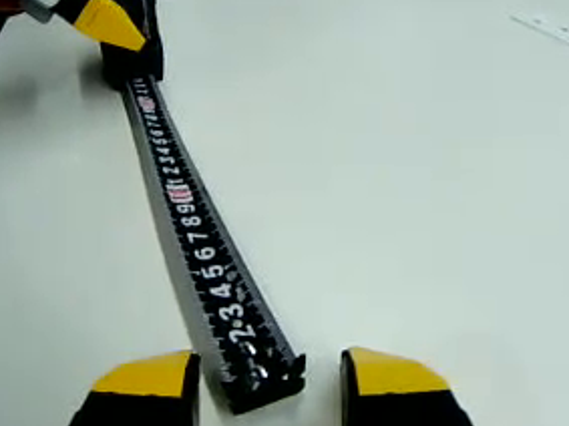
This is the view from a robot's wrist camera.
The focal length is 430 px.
Relative to the camera, is pixel 455,105 nearer than pixel 519,370? Return a boolean.
false
What's the distance to pixel 511,1 from the camera position (millimetres)? Leave out the unit.
473
Let me know the depth of pixel 43,143. Measure in millimetres. Leave out the unit.
244
distance from pixel 511,1 to pixel 519,370 (millimetres)? Leave out the unit.
536
what depth is pixel 123,346 at
Measure in millimetres. Leave out the unit.
146
I'd like to know which is nearer the camera: pixel 547,127 or pixel 81,89.
pixel 547,127
How far from pixel 547,127 is pixel 455,105 (millimetres)? Leave out the unit.
68
